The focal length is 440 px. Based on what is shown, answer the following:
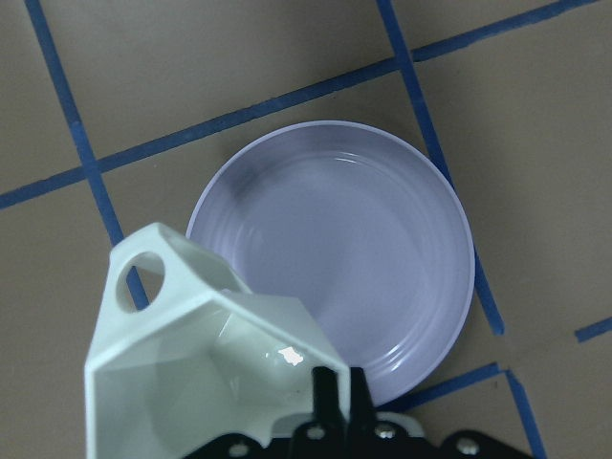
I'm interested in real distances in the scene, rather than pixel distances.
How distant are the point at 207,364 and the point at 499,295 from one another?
0.223m

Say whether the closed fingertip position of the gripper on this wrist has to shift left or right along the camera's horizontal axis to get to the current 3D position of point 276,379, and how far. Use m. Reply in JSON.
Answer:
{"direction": "left", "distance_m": 0.029}

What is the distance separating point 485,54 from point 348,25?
103mm

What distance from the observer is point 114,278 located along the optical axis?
203mm

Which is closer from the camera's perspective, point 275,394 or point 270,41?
point 275,394

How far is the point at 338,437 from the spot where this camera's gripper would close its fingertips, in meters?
0.049

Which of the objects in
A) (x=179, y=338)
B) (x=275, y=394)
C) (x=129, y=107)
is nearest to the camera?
(x=179, y=338)

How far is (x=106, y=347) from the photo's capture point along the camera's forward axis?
169 mm

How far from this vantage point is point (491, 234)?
329 millimetres

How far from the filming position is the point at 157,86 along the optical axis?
31.5 centimetres

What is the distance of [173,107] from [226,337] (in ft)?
0.582

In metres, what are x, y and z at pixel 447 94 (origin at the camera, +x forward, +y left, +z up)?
(0.324, -0.100, 0.099)

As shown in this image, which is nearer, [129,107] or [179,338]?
[179,338]

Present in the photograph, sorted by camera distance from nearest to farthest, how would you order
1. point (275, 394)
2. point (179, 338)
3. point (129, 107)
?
point (179, 338) → point (275, 394) → point (129, 107)

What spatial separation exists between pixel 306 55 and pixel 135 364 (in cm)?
23.8

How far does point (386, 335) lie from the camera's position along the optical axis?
325 millimetres

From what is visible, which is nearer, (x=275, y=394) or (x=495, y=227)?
(x=275, y=394)

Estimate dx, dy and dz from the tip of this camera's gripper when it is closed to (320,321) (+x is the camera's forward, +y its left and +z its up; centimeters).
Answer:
(16.2, 0.4, -0.9)

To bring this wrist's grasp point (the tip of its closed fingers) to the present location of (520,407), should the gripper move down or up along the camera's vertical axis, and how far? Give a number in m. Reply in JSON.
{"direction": "down", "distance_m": 0.077}

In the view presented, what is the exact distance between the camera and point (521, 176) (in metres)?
0.328

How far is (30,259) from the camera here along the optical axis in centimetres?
31.6

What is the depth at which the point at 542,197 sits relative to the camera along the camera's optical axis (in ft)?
1.081

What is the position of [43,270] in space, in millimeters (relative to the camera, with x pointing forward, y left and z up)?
(316, 191, -30)

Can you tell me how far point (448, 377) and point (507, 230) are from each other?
118mm

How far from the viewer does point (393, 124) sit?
0.324 m

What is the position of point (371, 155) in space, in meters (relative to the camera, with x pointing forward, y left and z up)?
(0.314, -0.044, 0.052)

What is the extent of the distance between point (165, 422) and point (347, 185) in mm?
197
